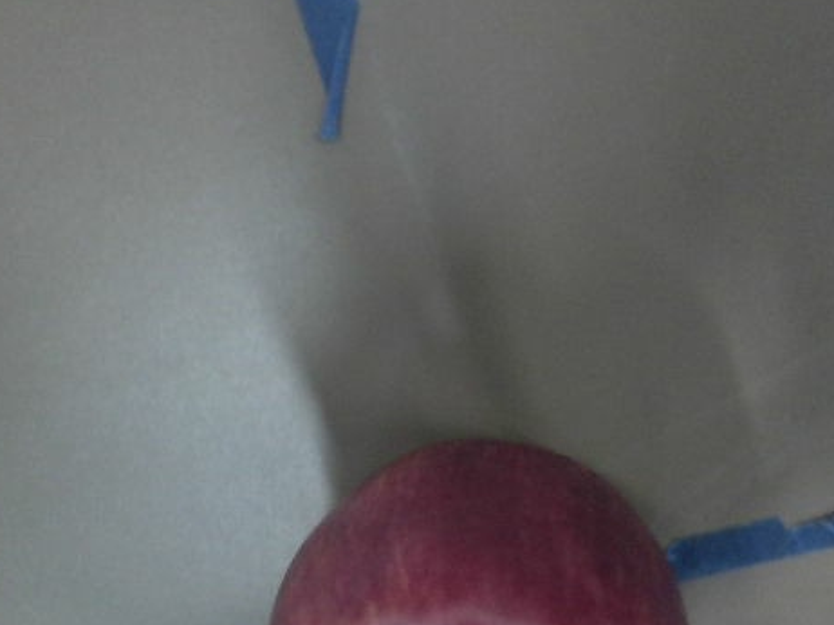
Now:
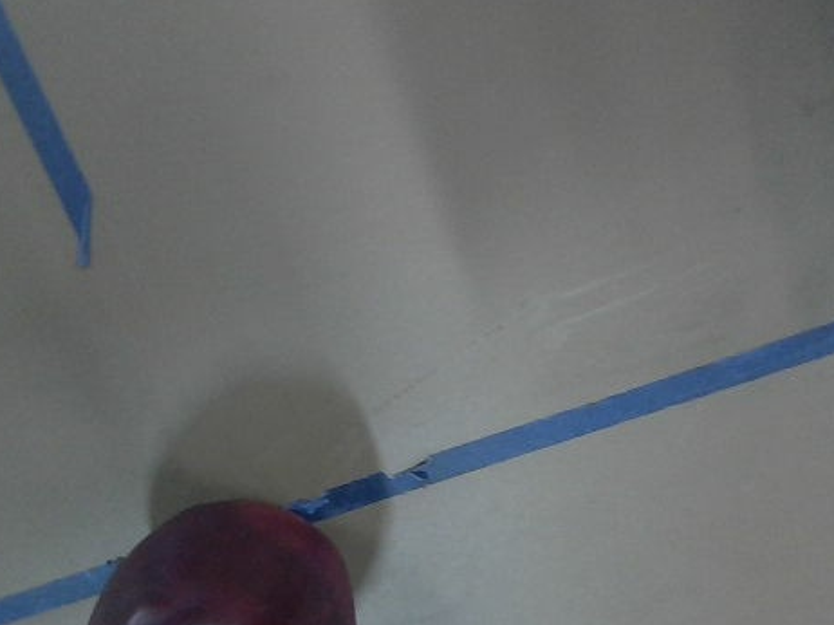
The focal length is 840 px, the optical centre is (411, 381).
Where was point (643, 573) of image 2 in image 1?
out of view
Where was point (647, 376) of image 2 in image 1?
out of view
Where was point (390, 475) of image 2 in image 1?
[793, 524]
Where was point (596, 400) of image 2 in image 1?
out of view
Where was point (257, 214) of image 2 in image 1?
[653, 56]
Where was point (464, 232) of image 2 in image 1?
out of view
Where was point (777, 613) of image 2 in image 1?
out of view
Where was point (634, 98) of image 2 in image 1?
out of view
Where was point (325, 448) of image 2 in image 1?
[691, 473]
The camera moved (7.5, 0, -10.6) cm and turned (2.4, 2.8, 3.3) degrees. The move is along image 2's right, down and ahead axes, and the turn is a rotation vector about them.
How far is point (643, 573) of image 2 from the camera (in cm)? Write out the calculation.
Match in image 1: out of view, so can't triangulate
Depth ≈ 28.1 cm
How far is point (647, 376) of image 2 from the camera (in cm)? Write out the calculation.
Match in image 1: out of view, so can't triangulate
Depth ≈ 25.9 cm
